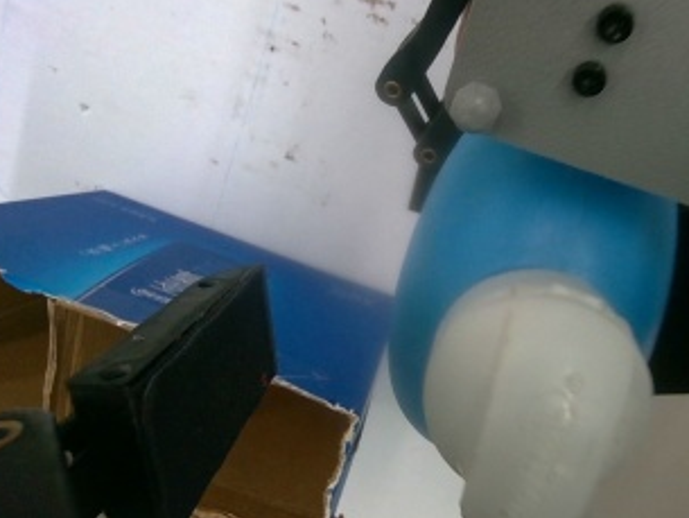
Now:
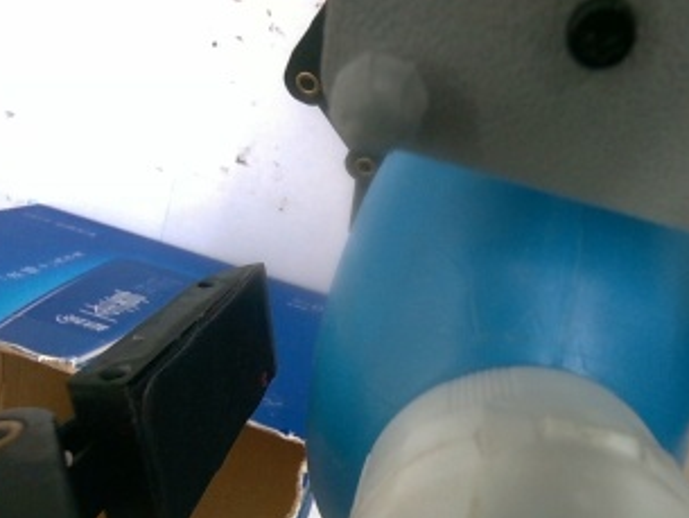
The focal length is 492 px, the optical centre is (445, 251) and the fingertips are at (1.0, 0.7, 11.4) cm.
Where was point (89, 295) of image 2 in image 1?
[156, 272]
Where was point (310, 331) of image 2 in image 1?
[348, 317]
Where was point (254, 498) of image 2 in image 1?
[295, 466]
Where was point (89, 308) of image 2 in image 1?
[157, 284]
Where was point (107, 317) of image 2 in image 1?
[172, 293]
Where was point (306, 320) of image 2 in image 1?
[344, 307]
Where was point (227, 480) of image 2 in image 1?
[267, 450]
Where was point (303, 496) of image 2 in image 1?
[345, 462]
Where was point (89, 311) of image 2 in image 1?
[157, 286]
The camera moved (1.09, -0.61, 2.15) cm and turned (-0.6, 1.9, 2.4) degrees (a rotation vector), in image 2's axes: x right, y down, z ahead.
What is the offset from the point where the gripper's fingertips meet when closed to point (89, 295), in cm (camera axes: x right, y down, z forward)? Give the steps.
Match in image 1: (156, 272)
Lens distortion: small
Without the rotation = (156, 272) rotated by (0.6, -1.9, -2.4) degrees = (135, 280)
Parallax in x = 135 − 89 = 46 px
Pixels from centre = 135 − 445 = -310 px
Depth = (focal length × move right − pixels from centre × move ahead) ÷ parallax = (492 × 1.09 − (-310) × 2.15) ÷ 46 = (536.28 − (-666.5)) ÷ 46 = 1202.78 ÷ 46 = 26.1 cm
Right of the camera ≈ -19.1 cm
Down from the camera ≈ 2.3 cm
From the fingertips = (right, down, depth) − fingertips = (-19.1, 2.3, 26.1) − (1.0, 0.7, 11.4) = (-20.1, 1.6, 14.7) cm
Between the fingers? no
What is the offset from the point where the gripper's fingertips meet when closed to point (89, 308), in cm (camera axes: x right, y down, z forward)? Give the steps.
Match in image 1: (157, 284)
Lens distortion: small
Without the rotation = (157, 284) rotated by (0.6, -1.9, -2.4) degrees = (136, 292)
Parallax in x = 136 − 89 = 47 px
Pixels from centre = 136 − 445 = -309 px
Depth = (focal length × move right − pixels from centre × move ahead) ÷ parallax = (492 × 1.09 − (-309) × 2.15) ÷ 47 = (536.28 − (-664.35)) ÷ 47 = 1200.63 ÷ 47 = 25.5 cm
Right of the camera ≈ -18.7 cm
Down from the camera ≈ 3.0 cm
From the fingertips = (right, down, depth) − fingertips = (-18.7, 3.0, 25.5) − (1.0, 0.7, 11.4) = (-19.7, 2.3, 14.1) cm
Between the fingers? no
